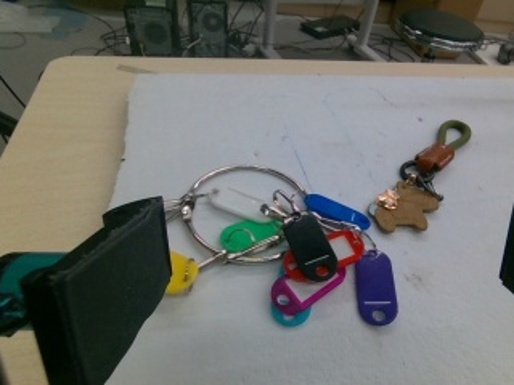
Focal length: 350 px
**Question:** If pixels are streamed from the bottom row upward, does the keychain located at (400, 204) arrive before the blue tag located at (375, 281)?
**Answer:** No

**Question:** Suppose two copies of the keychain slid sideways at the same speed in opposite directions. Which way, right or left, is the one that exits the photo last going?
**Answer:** Left

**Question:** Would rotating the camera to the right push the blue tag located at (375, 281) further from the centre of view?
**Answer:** No

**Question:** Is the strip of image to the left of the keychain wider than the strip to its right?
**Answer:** Yes

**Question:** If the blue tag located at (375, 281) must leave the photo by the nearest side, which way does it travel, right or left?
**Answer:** Right

